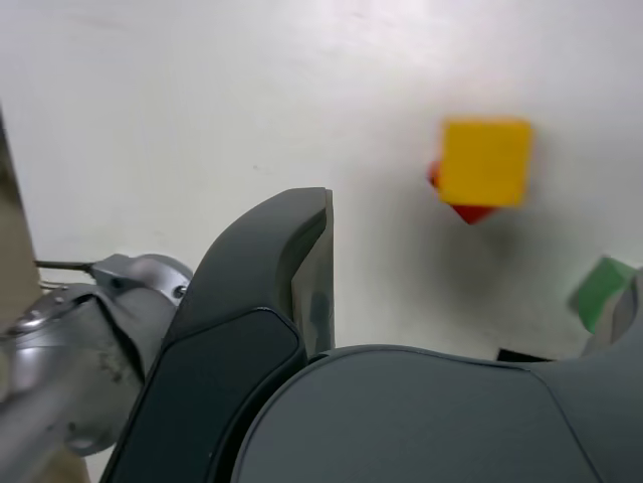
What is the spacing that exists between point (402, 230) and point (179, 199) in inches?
7.48

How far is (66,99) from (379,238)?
28.8 centimetres

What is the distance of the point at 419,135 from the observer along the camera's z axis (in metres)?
0.26

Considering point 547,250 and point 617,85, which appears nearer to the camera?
point 617,85

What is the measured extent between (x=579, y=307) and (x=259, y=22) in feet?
0.97

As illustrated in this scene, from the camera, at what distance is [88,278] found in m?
0.41

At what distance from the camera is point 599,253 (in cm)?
25.7

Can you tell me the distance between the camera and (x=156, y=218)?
13.92 inches

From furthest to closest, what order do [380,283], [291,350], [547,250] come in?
[380,283] → [547,250] → [291,350]

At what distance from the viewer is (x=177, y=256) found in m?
0.36

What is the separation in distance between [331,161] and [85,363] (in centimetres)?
23.2

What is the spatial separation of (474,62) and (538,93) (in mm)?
41

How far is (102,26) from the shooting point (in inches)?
11.61

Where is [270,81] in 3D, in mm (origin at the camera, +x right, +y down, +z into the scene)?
(-33, -113, 274)

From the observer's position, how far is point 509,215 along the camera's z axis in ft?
0.87

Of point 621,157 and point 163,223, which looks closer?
point 621,157

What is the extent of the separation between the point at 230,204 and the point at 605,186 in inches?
10.39

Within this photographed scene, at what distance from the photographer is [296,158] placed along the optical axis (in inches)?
11.48

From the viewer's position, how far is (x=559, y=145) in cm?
23.9

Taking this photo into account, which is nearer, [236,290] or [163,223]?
[236,290]

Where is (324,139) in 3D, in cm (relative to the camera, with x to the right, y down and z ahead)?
(0.4, -7.3, 28.0)

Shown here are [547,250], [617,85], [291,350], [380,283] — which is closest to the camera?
[291,350]

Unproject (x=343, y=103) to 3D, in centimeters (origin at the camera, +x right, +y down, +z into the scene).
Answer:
(1.7, -9.4, 26.6)
